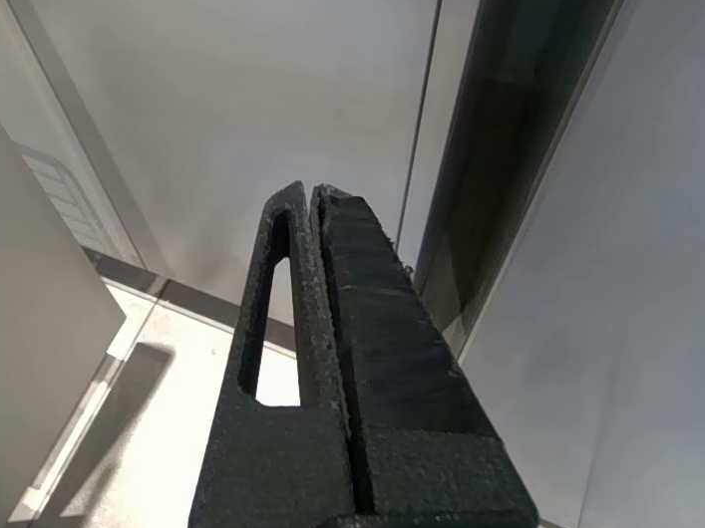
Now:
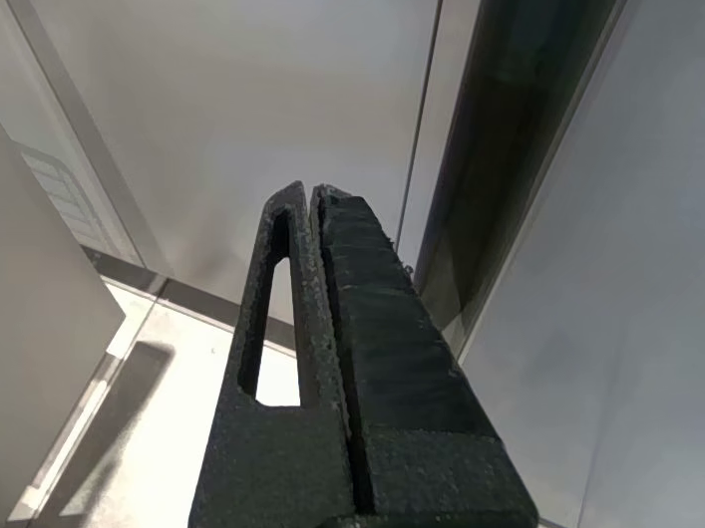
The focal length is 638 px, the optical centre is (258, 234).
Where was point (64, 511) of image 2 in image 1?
[64, 512]
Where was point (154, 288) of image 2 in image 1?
[154, 289]
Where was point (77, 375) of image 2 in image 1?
[76, 376]
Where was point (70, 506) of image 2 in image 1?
[70, 507]
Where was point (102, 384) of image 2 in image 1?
[102, 385]
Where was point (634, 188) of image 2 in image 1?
[632, 189]
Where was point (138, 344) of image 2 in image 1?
[138, 345]
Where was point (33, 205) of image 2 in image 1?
[33, 206]
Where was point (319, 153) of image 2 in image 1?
[318, 156]
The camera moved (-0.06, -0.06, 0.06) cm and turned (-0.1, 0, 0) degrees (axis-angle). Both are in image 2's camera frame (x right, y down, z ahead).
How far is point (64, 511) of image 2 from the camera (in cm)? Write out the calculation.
Match in image 1: (64, 512)
Lens distortion: small
Corrected for the turn = (64, 512) rotated by (0.1, 0, 0) degrees = (64, 511)
Parallax in x = 64 − 64 = 0 px, too small to triangulate
Depth by eye ≈ 77.9 cm
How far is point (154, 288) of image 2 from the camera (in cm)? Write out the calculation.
Match in image 1: (154, 289)
Lens distortion: small
Corrected for the turn = (154, 289) rotated by (0.1, 0, 0) degrees = (154, 288)
Parallax in x = 154 − 154 = 0 px, too small to triangulate
Depth by eye ≈ 90.6 cm
